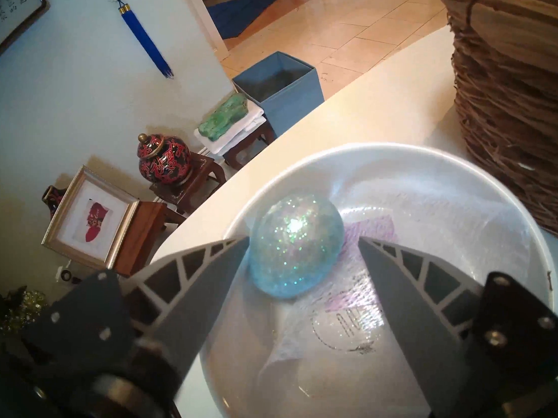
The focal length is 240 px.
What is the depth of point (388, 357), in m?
0.099
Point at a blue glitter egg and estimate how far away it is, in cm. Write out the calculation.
Location: (297, 239)
Endpoints: (296, 195), (296, 295)
Apparent size = 295 − 195 = 100 px
Real size ≈ 4.6 cm
Distance from the camera = focal length × real size / apparent size = 240 × 4.6 / 100 = 11.0 cm
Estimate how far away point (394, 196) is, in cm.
12.9
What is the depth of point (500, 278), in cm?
6.3
